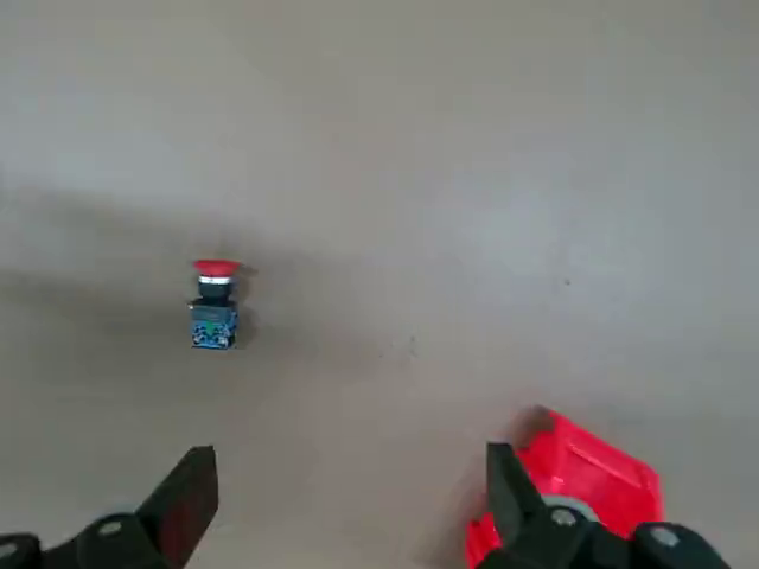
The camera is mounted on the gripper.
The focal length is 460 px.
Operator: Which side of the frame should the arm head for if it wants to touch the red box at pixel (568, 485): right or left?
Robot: right
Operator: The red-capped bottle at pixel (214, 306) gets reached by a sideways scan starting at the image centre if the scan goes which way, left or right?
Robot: left
